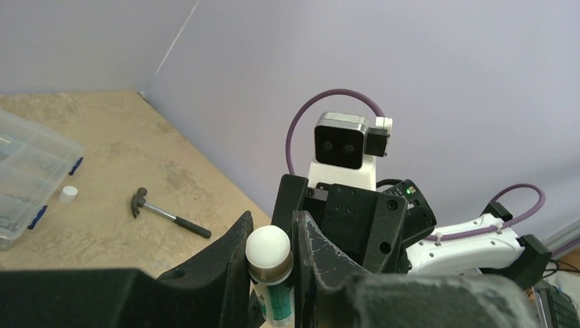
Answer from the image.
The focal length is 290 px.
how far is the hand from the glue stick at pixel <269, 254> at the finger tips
Close to 0.036 metres.
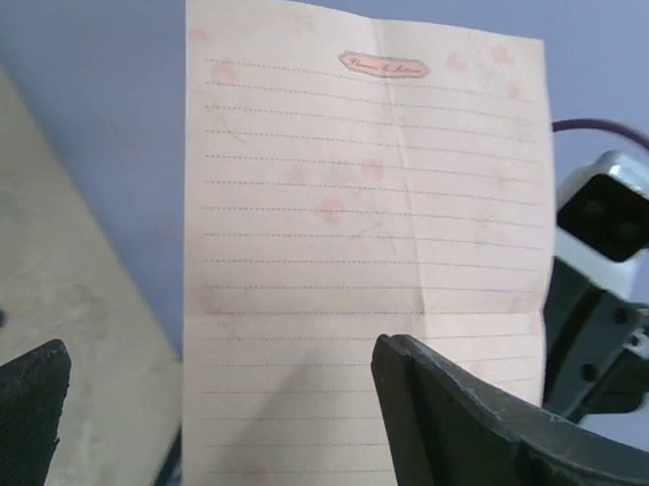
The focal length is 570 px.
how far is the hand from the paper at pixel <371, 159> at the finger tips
Close to 0.081 metres.
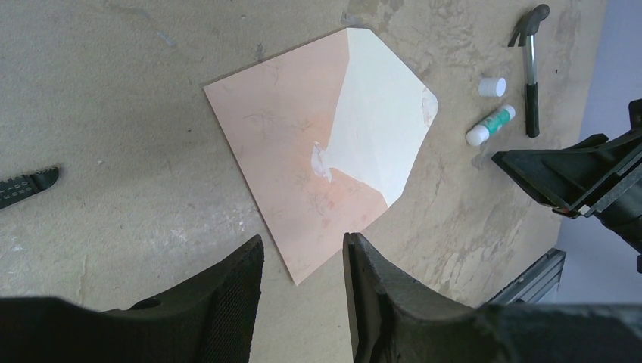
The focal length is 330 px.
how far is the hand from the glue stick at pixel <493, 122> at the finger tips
Close to 0.302 metres.
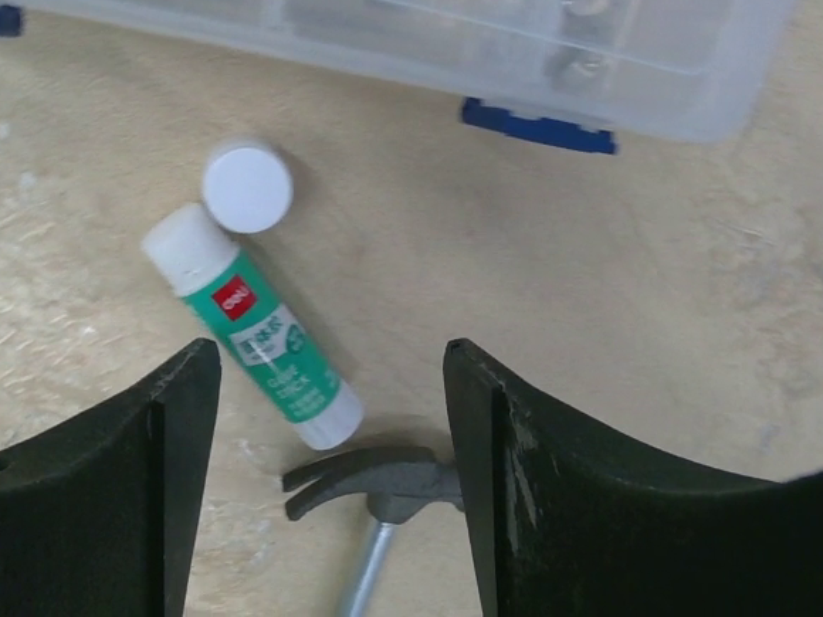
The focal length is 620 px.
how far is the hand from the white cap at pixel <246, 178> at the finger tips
Close to 0.054 metres.
